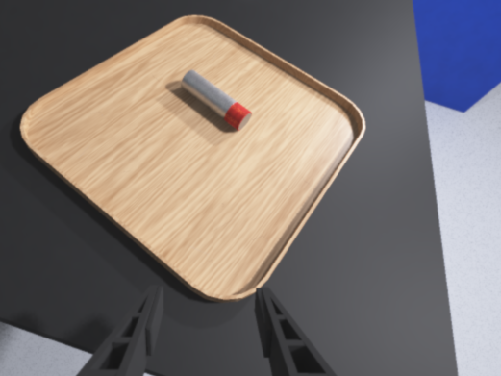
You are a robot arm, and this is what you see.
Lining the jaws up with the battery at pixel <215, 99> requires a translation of 0 centimeters right and 8 centimeters up.
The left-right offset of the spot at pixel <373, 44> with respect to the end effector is 19 centimeters right.
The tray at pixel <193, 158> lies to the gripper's left.
